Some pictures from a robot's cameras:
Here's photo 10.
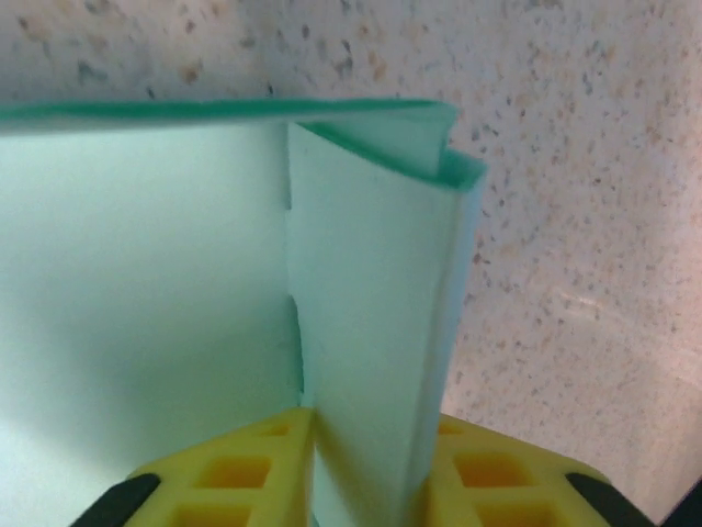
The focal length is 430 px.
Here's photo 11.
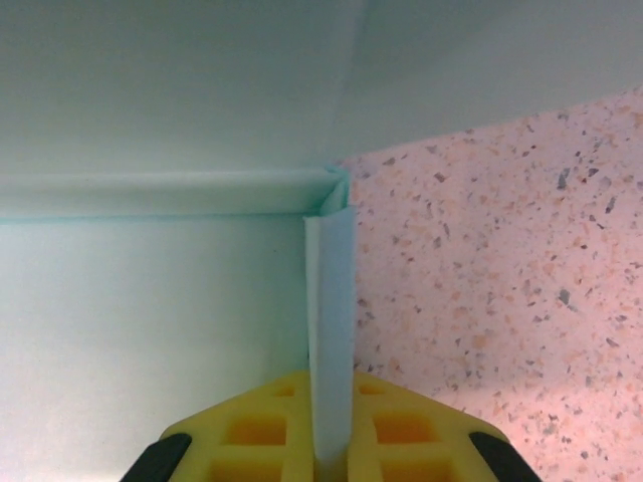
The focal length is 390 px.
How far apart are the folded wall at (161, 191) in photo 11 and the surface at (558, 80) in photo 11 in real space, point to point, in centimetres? Estimated: 10.5 cm.
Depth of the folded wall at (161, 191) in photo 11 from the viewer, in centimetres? 9.3 cm or so.
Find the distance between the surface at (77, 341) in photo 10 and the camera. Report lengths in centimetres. About 6.9 cm from the camera.
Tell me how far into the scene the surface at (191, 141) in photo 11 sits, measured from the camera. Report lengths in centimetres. It's roughly 9.4 cm from the lens.
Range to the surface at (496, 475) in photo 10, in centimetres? Depth: 7.1 cm.
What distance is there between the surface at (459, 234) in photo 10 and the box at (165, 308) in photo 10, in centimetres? Looks like 5.4 cm.
